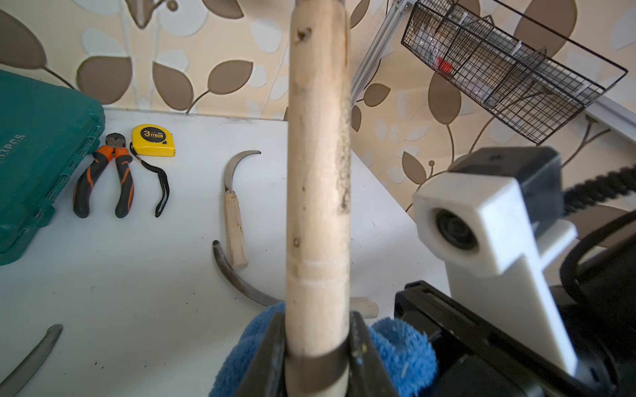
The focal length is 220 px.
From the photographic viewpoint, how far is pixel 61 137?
269 mm

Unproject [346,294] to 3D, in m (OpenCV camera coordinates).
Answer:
(0.011, 0.034, 0.084)

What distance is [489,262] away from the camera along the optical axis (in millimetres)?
81

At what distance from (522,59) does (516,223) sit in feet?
1.915

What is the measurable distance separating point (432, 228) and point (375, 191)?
567 mm

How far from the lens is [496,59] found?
485 millimetres

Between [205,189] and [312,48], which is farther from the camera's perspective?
[205,189]

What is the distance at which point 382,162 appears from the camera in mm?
774

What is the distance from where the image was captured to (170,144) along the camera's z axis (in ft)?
1.247

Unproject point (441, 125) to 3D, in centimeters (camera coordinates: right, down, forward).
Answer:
(35.4, -19.3, 63.3)

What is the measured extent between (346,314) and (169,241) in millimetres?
308

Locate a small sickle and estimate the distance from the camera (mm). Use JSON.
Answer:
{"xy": [318, 154], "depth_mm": 71}

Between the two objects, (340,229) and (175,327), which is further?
(175,327)

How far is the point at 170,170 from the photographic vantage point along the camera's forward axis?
377 mm

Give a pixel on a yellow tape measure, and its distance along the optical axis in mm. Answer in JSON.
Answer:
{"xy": [153, 139], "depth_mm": 368}

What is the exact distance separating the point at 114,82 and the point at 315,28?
51.7 cm

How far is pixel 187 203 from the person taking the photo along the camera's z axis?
0.353 m

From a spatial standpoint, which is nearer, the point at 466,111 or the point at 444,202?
the point at 444,202

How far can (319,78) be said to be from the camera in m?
0.069
